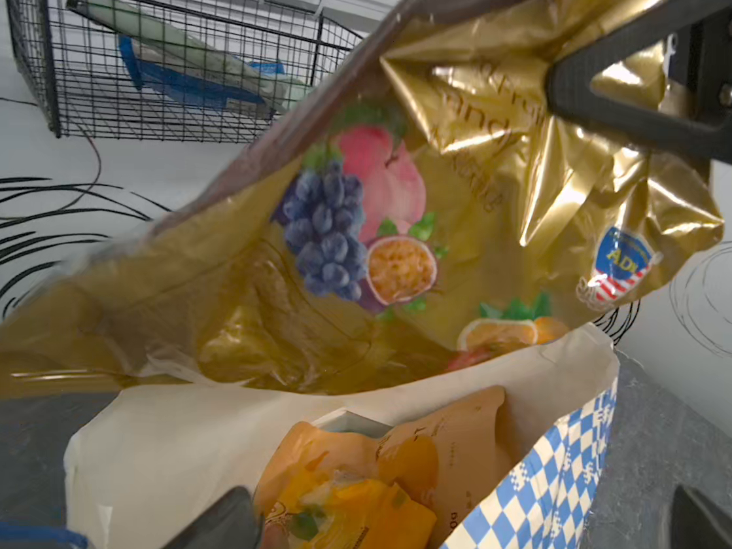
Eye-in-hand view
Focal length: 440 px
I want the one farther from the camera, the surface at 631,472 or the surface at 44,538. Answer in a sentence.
For the surface at 631,472 versus the surface at 44,538, the deeper object is the surface at 631,472.
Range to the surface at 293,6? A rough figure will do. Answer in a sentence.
The estimated depth of the surface at 293,6 from the camera is 20 inches.
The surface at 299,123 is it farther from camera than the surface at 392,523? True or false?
false
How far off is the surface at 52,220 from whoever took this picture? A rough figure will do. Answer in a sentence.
Relative to the camera, the surface at 52,220 sits at a depth of 21 inches.
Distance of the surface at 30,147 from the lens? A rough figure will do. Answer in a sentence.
The picture puts the surface at 30,147 at a depth of 19 inches.
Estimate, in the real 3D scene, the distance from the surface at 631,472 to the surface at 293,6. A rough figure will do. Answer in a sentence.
The distance from the surface at 631,472 to the surface at 293,6 is 27 inches.
